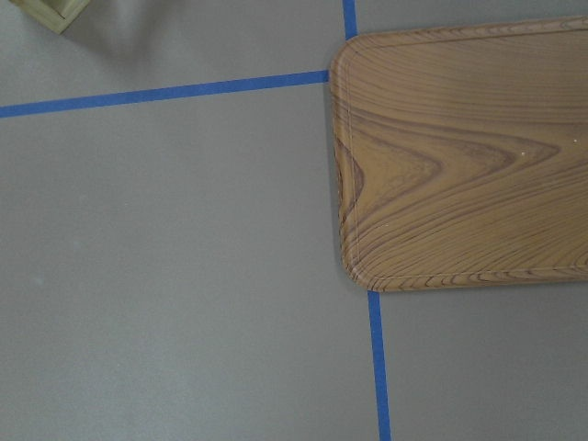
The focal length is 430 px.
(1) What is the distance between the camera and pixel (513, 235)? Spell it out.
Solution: thirty-six centimetres
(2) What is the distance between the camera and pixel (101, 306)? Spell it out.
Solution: thirty-nine centimetres
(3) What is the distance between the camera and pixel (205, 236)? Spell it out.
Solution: thirty-nine centimetres
